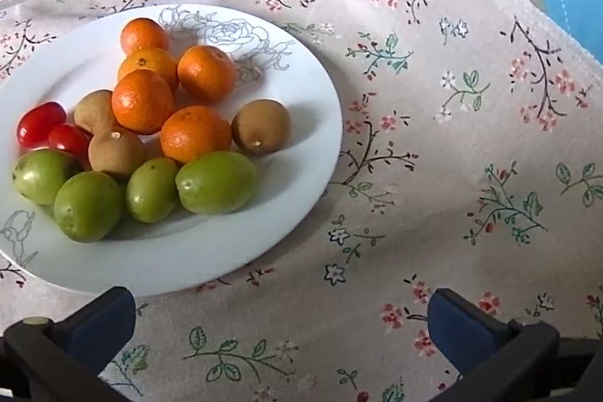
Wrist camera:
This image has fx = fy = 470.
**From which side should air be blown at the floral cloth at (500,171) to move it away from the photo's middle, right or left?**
Left

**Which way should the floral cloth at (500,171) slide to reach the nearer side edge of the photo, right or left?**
Right

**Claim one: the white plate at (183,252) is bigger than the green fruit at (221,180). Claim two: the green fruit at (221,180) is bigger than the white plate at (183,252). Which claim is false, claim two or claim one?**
Claim two

